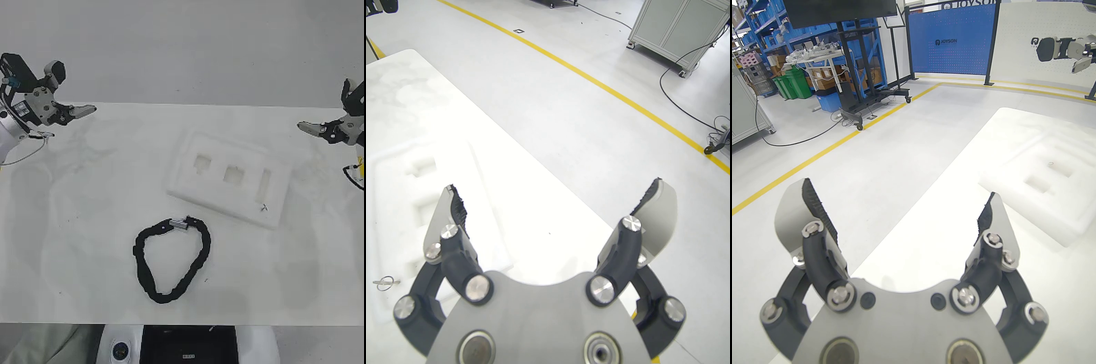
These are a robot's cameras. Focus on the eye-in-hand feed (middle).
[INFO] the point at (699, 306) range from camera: 821 mm
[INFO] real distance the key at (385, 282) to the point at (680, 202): 1458 mm
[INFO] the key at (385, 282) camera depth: 253 mm
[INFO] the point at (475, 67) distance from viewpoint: 1502 mm
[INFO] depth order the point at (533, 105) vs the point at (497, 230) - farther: The point at (533, 105)
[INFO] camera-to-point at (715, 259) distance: 951 mm
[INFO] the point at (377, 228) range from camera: 258 mm
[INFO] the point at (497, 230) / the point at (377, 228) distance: 201 mm
